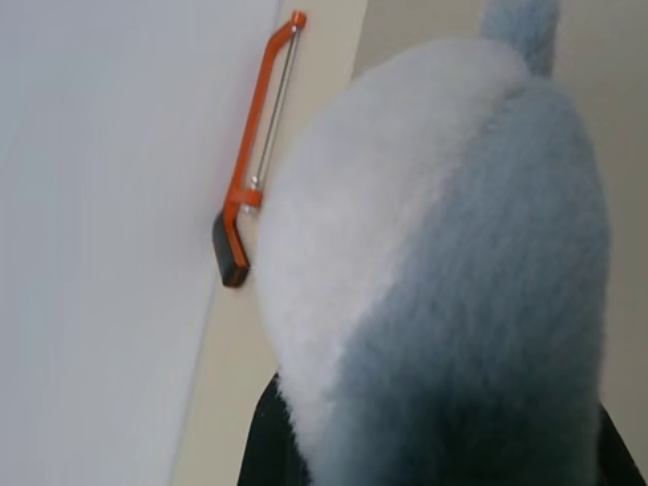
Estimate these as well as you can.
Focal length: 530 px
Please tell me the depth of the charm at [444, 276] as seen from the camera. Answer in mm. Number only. 57
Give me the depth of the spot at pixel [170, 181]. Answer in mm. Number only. 522
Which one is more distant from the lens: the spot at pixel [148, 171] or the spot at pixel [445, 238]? spot at pixel [148, 171]
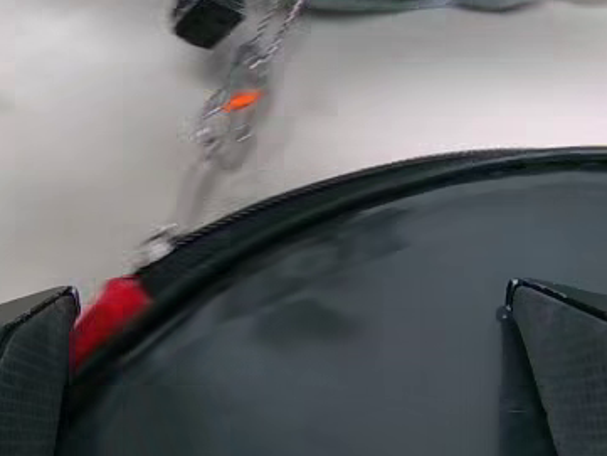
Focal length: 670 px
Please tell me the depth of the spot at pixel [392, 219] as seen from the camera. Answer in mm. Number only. 119
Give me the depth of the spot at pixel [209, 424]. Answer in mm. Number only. 95
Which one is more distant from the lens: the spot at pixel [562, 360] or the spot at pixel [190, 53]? spot at pixel [190, 53]
